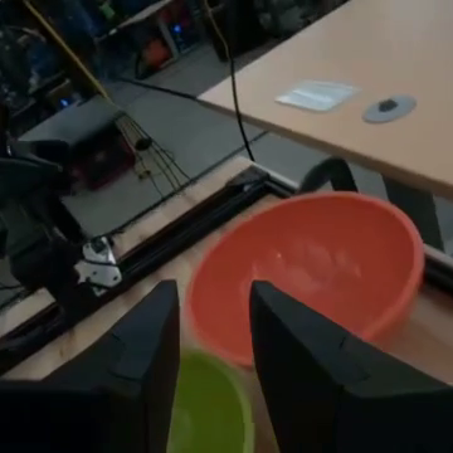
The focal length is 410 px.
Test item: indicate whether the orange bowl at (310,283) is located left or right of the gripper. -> right
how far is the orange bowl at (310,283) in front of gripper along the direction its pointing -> ~294 mm
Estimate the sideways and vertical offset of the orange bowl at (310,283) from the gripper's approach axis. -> 137 mm to the right, then 154 mm down
